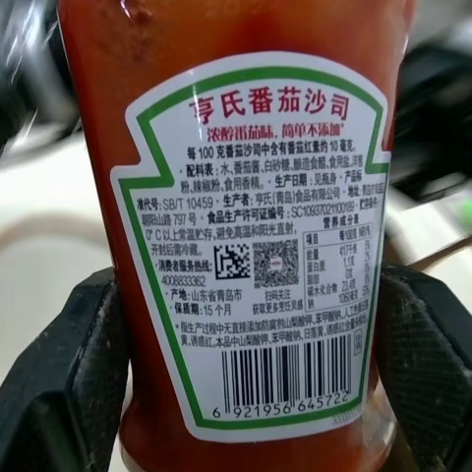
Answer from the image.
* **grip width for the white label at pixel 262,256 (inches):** 1.8
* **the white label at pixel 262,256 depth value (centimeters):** 6.3
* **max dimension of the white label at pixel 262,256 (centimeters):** 6.6
